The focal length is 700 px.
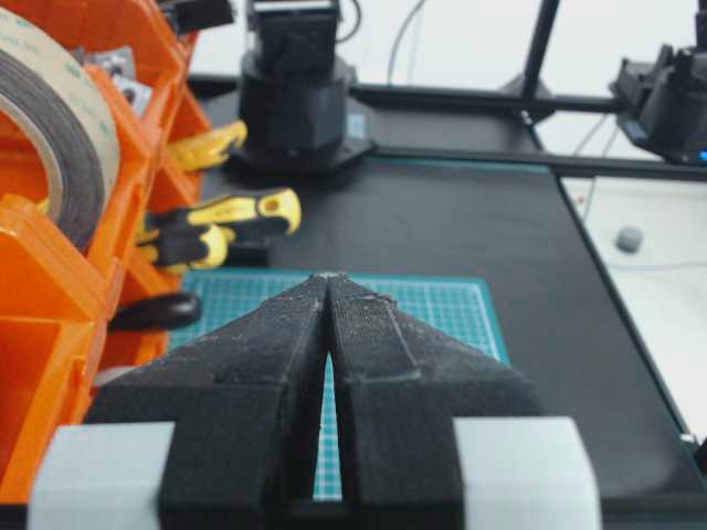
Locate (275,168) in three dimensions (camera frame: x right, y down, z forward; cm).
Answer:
(-6.8, -9.7, 73.8)

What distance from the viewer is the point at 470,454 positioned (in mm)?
67

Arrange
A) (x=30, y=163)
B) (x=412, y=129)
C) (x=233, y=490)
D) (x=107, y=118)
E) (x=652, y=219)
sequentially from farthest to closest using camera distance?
(x=652, y=219) > (x=412, y=129) > (x=30, y=163) > (x=107, y=118) > (x=233, y=490)

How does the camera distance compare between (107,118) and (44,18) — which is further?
(44,18)

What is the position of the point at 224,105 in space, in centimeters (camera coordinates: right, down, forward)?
(-14.0, -18.9, 85.3)

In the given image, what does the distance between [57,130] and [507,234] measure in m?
0.541

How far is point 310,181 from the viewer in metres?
0.754

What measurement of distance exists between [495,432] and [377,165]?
73.6 cm

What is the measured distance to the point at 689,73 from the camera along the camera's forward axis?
805 mm

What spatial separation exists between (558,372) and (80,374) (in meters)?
0.437

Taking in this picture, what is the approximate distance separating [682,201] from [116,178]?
2.195m

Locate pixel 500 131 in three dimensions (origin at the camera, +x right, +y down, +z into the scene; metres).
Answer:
(0.203, -0.163, 0.889)

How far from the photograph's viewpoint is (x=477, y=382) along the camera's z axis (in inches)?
2.99

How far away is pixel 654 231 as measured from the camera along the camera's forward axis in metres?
2.010

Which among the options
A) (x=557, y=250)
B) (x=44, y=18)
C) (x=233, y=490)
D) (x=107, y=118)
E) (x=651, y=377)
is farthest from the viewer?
(x=557, y=250)

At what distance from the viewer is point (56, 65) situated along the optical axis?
241 mm

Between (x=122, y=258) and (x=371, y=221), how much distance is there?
451mm

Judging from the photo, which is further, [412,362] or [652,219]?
[652,219]

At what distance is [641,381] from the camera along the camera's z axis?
22.48 inches

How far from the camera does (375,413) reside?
0.072m

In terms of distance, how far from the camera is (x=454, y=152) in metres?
0.809

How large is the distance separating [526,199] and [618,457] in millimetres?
336
